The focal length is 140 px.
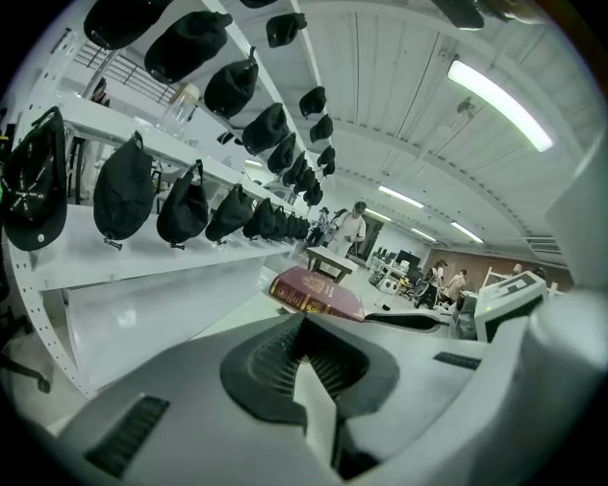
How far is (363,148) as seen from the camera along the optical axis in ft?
8.509

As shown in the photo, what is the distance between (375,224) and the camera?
463.6cm

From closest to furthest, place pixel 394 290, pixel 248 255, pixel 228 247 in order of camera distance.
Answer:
pixel 228 247 < pixel 248 255 < pixel 394 290

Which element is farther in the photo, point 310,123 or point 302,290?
point 310,123

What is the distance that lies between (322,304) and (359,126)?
287.3 cm

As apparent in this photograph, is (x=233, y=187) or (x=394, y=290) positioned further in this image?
(x=394, y=290)

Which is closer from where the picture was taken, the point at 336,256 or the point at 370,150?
the point at 336,256

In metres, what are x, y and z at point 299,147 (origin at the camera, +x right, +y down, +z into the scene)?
(-0.028, -0.637, 0.869)

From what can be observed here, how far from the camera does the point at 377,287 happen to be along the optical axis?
3886 mm

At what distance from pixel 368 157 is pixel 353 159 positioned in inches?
19.29

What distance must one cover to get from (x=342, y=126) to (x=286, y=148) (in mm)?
2190

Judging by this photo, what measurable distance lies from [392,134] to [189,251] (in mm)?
2966

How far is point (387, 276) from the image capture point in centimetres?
386.2

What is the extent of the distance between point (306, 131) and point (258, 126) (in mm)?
1087

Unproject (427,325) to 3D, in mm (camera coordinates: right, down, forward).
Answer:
(153, 102, 135)

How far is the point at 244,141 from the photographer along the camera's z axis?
19.40 inches

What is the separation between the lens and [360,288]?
322.3 cm

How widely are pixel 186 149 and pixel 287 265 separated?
1689mm

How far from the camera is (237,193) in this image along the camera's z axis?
0.540m

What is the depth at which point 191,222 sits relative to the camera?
1.251 feet

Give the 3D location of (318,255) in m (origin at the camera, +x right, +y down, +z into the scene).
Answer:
(0.183, 0.160, 1.784)

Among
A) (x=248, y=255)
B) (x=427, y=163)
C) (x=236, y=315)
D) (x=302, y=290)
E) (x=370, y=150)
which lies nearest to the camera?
(x=236, y=315)

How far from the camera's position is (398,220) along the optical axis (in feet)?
14.244
